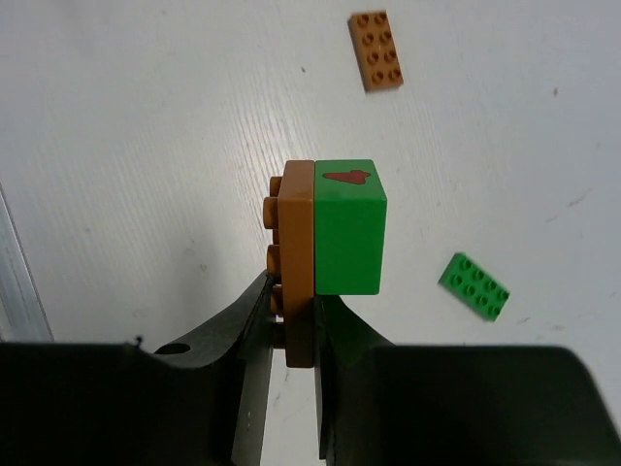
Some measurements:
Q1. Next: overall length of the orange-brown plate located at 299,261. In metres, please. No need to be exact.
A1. roughly 0.07 metres

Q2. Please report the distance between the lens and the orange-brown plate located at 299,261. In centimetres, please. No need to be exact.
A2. roughly 11 centimetres

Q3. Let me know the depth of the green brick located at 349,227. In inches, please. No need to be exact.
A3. roughly 4 inches

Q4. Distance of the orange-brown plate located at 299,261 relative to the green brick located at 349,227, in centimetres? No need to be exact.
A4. roughly 2 centimetres

